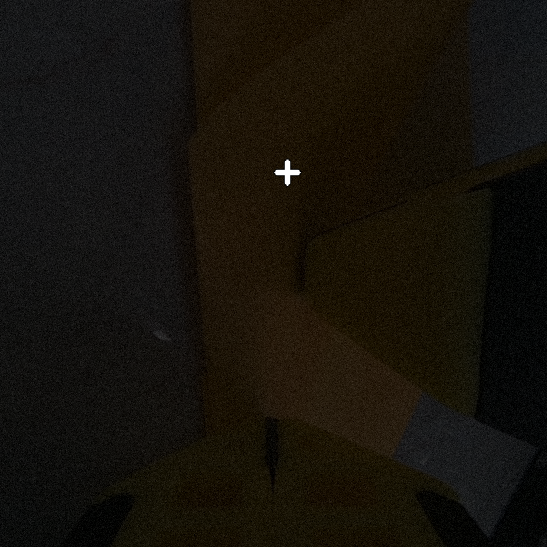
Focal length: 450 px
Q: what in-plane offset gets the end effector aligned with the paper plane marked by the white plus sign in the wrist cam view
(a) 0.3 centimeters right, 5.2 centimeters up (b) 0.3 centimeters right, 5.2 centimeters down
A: (a) 0.3 centimeters right, 5.2 centimeters up
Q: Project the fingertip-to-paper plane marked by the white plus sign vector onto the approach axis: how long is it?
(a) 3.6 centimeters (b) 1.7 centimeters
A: (b) 1.7 centimeters
